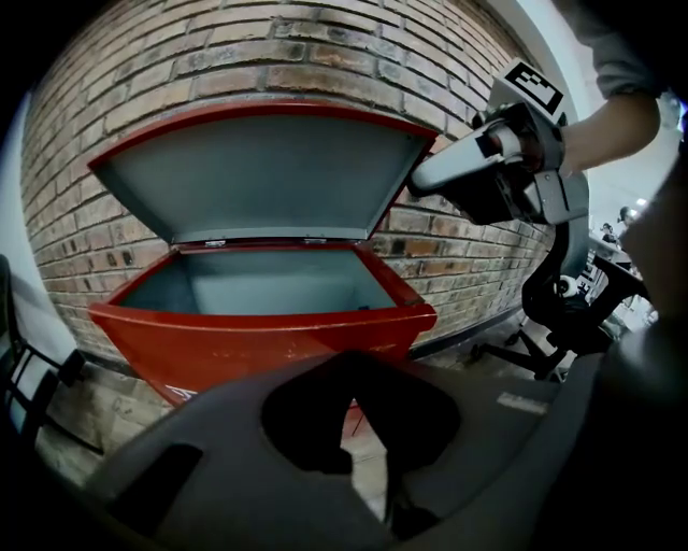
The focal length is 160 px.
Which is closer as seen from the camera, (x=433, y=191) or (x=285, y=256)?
(x=433, y=191)

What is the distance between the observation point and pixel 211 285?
24.8 centimetres

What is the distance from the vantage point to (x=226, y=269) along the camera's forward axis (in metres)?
0.242

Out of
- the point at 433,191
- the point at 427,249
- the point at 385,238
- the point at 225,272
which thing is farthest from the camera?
the point at 427,249

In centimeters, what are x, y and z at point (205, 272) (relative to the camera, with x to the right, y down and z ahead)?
(-24.7, -0.1, 23.4)

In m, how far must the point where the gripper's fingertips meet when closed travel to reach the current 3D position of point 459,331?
0.805

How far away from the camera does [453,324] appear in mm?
627

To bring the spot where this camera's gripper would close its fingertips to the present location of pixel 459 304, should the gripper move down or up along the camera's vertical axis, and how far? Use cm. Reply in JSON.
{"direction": "down", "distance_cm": 6.7}

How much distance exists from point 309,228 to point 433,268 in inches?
13.85

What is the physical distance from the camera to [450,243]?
1.303 ft

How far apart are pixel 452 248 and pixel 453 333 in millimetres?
472

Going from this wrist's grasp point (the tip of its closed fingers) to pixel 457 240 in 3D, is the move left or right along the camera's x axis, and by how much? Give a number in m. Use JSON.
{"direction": "right", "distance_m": 0.304}

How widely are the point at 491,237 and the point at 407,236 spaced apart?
14.67 inches

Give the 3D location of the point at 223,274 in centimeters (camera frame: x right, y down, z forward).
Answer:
(-21.5, 0.3, 24.4)

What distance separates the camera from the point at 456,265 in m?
0.444

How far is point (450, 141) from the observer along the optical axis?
26.2cm

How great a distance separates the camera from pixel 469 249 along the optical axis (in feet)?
1.408

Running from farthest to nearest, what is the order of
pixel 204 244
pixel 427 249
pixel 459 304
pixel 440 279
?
pixel 459 304
pixel 440 279
pixel 427 249
pixel 204 244

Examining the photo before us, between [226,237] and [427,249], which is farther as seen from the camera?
[427,249]

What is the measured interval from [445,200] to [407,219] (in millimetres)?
115

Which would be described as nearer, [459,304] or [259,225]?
[259,225]

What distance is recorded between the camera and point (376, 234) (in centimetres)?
32.7

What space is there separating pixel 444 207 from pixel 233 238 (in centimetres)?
44.3

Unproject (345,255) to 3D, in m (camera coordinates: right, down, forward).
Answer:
(-0.001, -0.030, 0.268)

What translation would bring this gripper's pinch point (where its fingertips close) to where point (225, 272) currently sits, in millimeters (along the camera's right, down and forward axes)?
(-217, -55, 134)

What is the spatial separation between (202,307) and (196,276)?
7.2 cm

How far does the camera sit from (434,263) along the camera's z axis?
413mm
